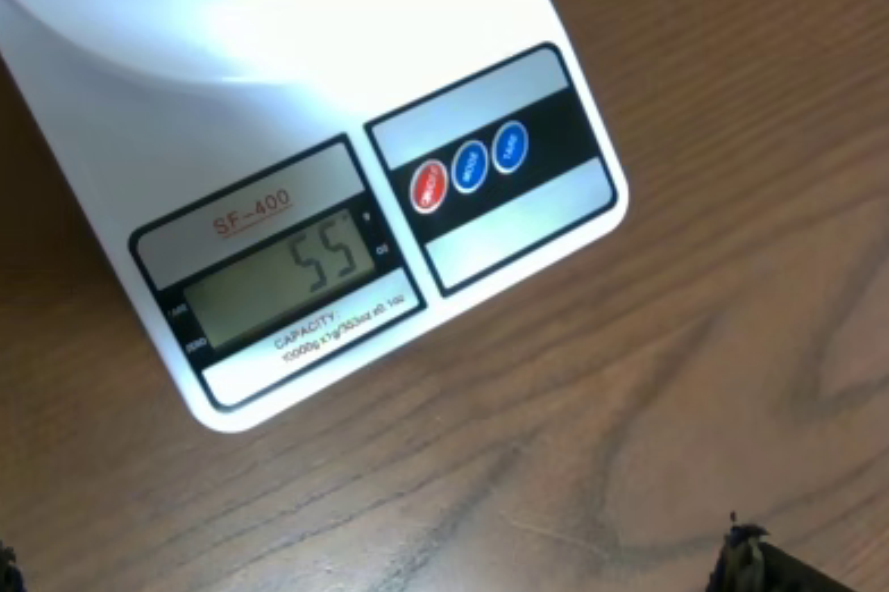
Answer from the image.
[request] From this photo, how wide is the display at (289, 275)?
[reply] 18 millimetres
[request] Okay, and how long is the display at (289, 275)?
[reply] Looks like 51 millimetres.
